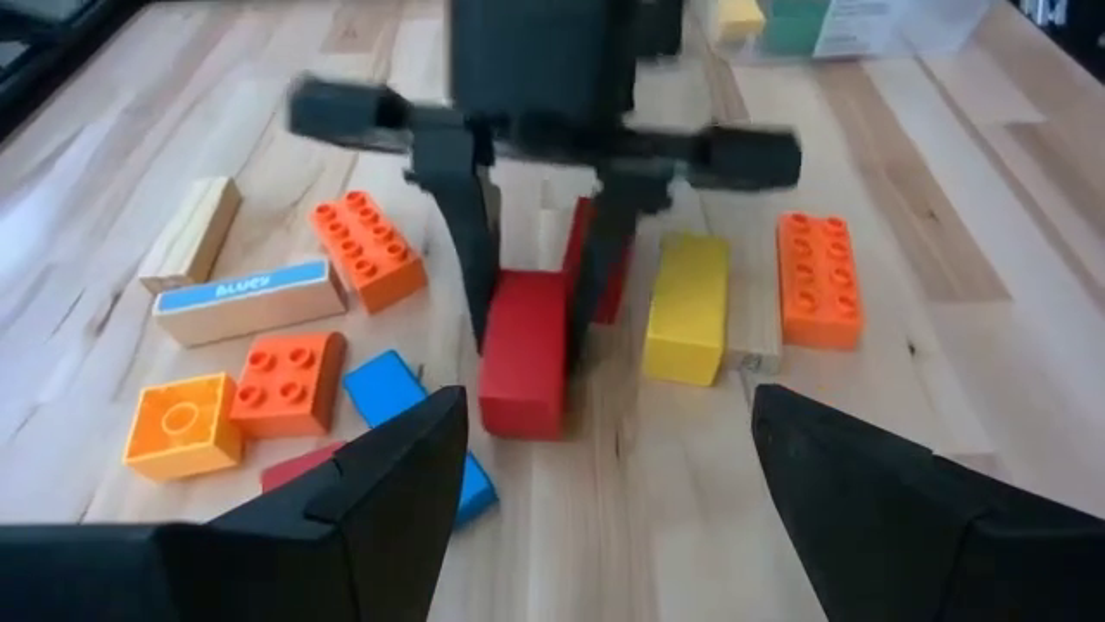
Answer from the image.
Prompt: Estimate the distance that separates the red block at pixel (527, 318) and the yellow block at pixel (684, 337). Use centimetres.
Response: Around 6.1 cm, point to point.

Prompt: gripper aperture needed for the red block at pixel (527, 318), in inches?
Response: 1.2 in or so.

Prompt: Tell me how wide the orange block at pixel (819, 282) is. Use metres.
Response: Probably around 0.032 m.

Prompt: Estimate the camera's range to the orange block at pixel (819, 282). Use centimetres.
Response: The depth is 24.1 cm.

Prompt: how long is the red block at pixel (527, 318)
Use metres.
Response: Around 0.065 m long.

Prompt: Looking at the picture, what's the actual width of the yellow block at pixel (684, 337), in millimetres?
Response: 29 mm, roughly.

